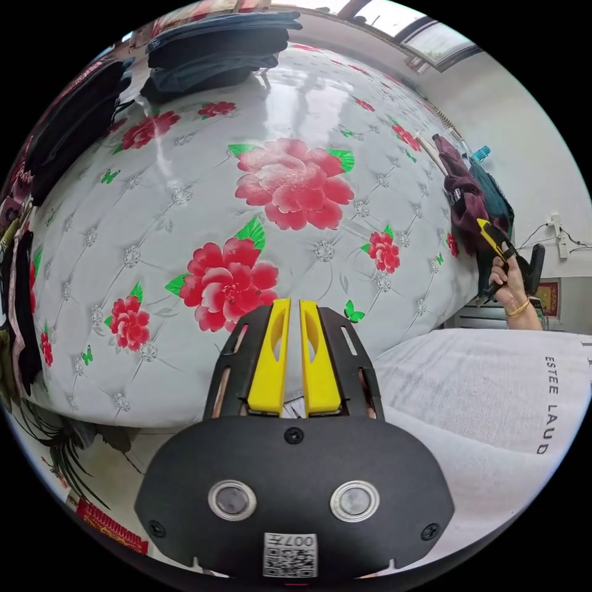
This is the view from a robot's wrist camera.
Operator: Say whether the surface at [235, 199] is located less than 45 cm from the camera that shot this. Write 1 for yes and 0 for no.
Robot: 1
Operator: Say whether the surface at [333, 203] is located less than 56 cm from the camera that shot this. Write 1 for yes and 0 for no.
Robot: 1
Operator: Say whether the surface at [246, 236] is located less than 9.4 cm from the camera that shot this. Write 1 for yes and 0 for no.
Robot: 0
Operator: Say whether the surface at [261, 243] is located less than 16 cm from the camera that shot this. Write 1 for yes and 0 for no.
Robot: 0
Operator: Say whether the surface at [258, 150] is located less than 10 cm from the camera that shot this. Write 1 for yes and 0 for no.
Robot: 0
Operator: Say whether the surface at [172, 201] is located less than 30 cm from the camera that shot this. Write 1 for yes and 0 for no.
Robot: 1
